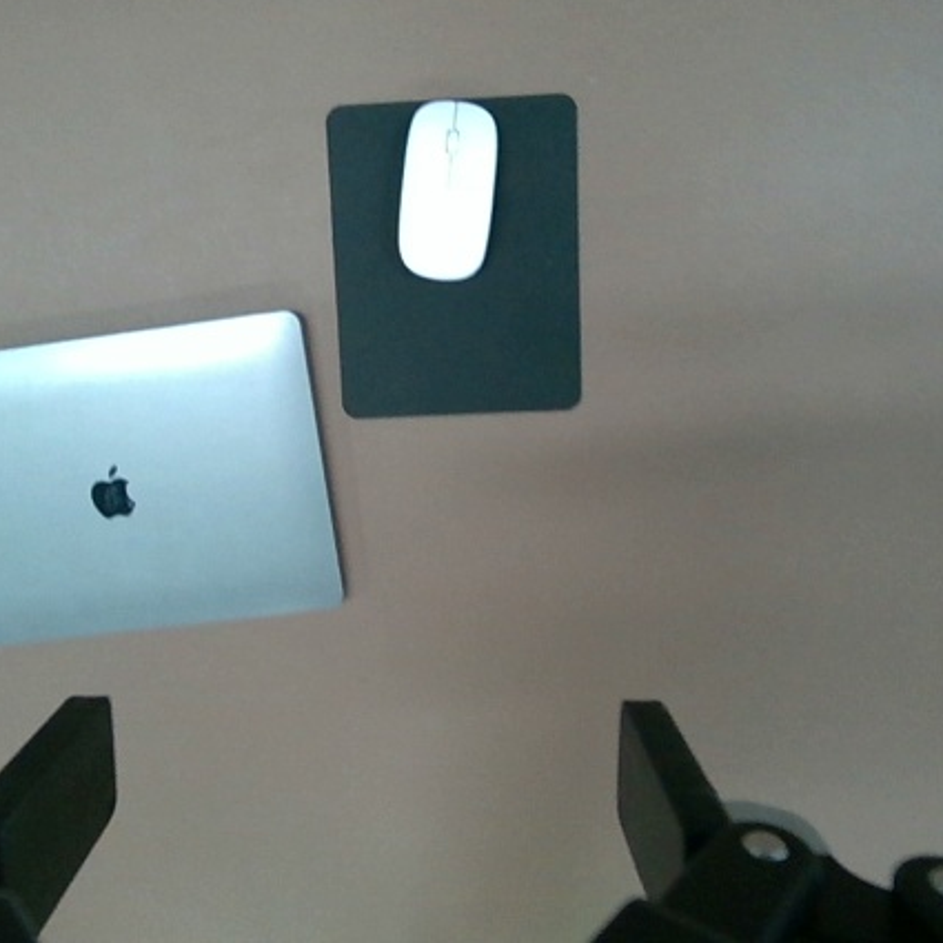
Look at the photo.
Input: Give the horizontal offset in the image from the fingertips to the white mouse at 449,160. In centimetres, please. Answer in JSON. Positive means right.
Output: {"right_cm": 2.8}
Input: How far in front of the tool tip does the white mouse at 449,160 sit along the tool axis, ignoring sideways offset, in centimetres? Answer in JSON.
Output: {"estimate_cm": 40.4}
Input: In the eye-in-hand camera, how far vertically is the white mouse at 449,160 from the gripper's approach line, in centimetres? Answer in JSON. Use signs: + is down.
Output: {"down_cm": -19.3}
